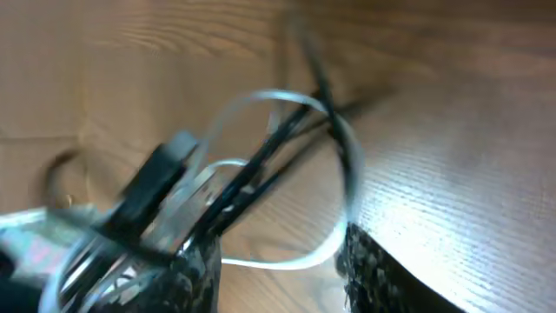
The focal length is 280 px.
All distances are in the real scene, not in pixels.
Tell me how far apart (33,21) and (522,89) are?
91.7 cm

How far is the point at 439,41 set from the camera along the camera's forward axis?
189 mm

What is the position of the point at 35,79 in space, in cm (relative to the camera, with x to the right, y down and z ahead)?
(-59.5, -18.8, 69.2)

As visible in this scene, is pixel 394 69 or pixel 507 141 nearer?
pixel 507 141

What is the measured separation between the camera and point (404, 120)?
21.0 centimetres

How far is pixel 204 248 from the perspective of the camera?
8.5cm

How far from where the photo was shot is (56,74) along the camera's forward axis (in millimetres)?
717

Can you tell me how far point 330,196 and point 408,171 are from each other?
75mm

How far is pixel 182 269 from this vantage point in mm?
72

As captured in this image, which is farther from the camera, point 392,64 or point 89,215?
point 89,215

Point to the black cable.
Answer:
[272,144]

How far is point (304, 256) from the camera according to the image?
11.44 inches

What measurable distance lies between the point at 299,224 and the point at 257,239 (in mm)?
72

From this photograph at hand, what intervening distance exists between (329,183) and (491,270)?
13.0cm

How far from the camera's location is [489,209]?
0.18 metres

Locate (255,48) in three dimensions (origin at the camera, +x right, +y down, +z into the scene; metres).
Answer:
(-0.021, -0.116, 0.305)

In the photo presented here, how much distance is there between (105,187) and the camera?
0.71 meters

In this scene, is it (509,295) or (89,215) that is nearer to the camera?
(509,295)

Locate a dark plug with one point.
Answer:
(161,177)

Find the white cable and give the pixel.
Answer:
[323, 250]
